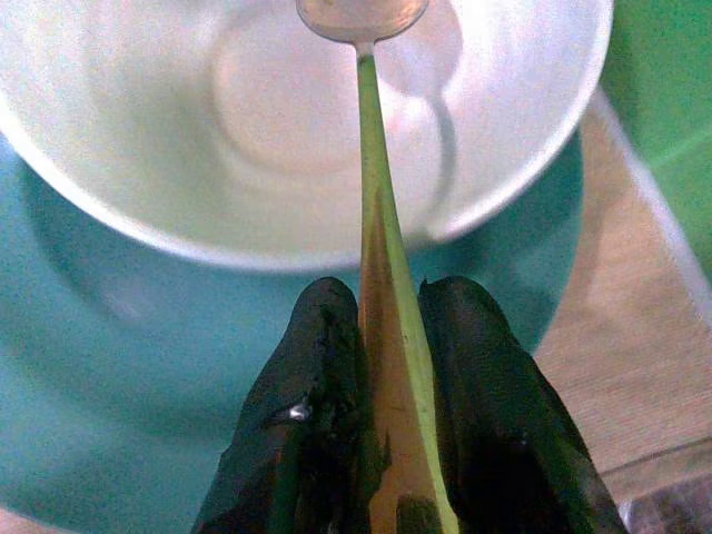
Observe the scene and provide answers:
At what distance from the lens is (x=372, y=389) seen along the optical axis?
7.2 centimetres

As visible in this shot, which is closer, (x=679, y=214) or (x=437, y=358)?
(x=437, y=358)

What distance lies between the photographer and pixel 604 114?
0.174m

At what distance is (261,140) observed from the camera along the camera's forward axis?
5.93 inches

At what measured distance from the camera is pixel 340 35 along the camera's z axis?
0.143 metres

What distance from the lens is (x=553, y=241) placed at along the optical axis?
0.138m

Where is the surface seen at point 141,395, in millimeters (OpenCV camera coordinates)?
(-64, 40, 134)

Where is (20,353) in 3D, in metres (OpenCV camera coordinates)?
(-0.099, 0.027, 0.133)

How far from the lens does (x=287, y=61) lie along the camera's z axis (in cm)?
15.6

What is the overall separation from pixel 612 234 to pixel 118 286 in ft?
0.562

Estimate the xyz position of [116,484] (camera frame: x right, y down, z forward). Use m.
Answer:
(-0.064, 0.059, 0.120)

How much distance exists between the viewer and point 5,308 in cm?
13.6

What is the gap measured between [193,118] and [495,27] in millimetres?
99

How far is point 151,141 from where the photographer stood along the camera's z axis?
0.129 m

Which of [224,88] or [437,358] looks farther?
[224,88]

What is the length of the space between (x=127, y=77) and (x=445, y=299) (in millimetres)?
115

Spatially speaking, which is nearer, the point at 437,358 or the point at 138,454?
the point at 437,358

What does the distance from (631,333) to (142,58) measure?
0.594ft

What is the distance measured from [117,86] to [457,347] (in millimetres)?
120

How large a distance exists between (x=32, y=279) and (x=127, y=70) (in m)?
0.072

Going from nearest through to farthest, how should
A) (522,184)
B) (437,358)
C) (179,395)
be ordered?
(437,358) → (522,184) → (179,395)

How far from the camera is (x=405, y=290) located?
81mm

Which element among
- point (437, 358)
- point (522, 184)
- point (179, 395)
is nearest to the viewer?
point (437, 358)
